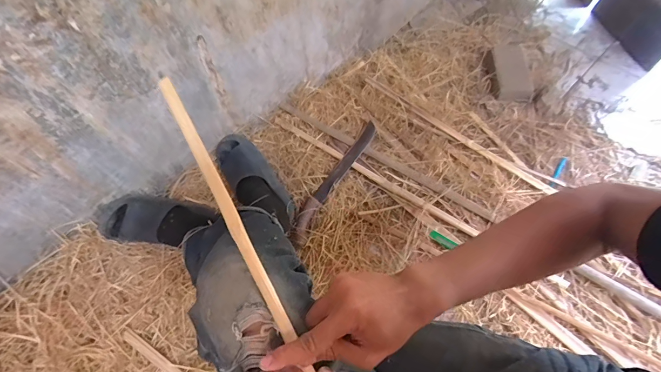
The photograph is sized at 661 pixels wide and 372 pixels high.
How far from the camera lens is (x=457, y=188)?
35.23 inches

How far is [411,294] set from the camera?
0.340m

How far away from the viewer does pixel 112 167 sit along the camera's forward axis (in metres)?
0.789

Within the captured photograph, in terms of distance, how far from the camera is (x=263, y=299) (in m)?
0.341

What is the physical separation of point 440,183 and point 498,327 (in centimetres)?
36.3

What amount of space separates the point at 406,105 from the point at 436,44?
1.064 feet

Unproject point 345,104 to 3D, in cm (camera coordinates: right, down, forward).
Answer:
(4.5, -24.9, 104.4)

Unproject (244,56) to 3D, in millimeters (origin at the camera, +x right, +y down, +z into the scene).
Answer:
(-217, -328, 865)

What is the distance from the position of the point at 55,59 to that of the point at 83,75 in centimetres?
5.0

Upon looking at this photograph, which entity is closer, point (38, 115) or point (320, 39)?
point (38, 115)

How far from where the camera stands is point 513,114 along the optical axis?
1046 millimetres

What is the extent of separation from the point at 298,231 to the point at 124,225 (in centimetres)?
41.5

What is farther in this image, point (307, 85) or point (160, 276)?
point (307, 85)

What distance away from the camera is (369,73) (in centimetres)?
113.0

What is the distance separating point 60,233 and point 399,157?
0.860m

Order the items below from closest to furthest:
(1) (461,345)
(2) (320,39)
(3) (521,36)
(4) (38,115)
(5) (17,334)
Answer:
(1) (461,345) → (4) (38,115) → (5) (17,334) → (2) (320,39) → (3) (521,36)

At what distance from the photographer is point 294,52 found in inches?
38.62

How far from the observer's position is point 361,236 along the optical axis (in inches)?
35.04

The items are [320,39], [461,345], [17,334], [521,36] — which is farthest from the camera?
[521,36]

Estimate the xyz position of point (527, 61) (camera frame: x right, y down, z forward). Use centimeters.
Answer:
(67.2, -42.4, 116.2)

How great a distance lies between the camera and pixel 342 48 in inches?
44.16

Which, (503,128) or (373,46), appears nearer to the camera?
(503,128)

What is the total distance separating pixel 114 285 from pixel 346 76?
888 mm
